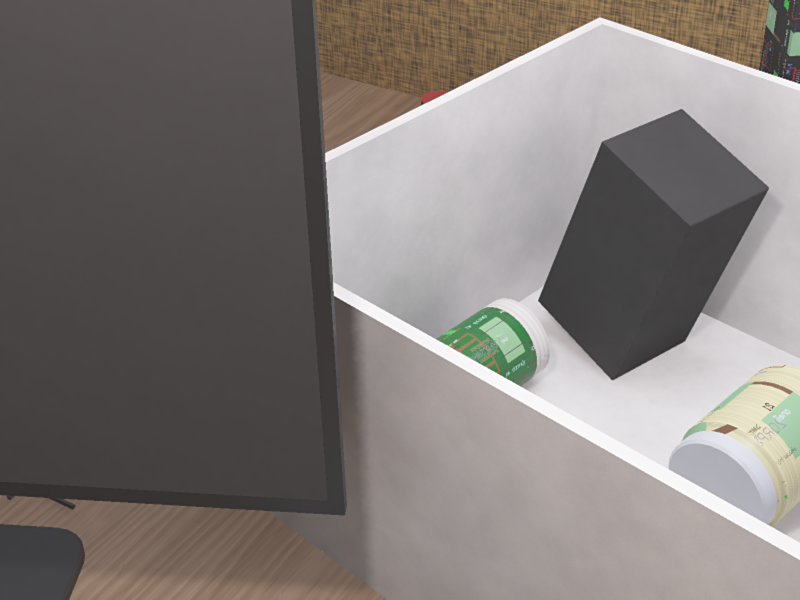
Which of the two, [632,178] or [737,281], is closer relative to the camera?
[632,178]

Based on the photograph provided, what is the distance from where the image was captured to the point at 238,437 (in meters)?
0.710

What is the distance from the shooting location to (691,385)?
1.012 m

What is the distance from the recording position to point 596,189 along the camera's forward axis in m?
0.951

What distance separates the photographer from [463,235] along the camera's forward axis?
1009 millimetres

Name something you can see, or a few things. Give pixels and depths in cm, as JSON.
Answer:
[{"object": "jar", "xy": [749, 446], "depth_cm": 84.2}]

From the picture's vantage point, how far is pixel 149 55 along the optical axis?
1.921 feet

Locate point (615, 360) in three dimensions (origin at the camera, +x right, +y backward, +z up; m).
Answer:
(0.162, -1.004, -0.045)

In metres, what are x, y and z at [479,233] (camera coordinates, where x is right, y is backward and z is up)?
(0.061, -1.024, 0.051)

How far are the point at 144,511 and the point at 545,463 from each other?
35.7 centimetres

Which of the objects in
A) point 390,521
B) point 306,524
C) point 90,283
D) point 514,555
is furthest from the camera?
point 306,524

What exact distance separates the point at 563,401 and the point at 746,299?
175 millimetres

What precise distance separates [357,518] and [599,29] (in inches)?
17.26

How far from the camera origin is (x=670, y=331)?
1.017 m

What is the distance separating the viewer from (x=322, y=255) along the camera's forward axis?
638 millimetres

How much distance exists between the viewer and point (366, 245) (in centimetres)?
92.9

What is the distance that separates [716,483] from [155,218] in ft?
1.370

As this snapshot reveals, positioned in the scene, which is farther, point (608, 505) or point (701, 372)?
point (701, 372)
